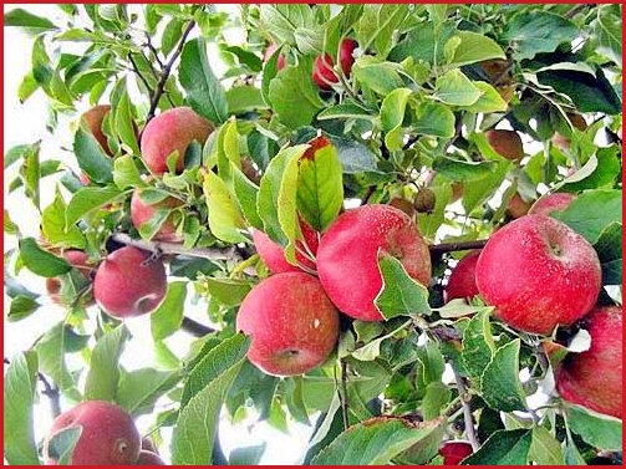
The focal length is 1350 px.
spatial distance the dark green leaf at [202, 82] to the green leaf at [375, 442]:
39.1 cm
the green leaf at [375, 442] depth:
77.7 cm
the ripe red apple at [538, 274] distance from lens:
81.4 cm
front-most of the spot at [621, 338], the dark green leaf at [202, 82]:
The spot at [621, 338]
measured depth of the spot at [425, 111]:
93.7 cm
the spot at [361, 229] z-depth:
85.2 cm
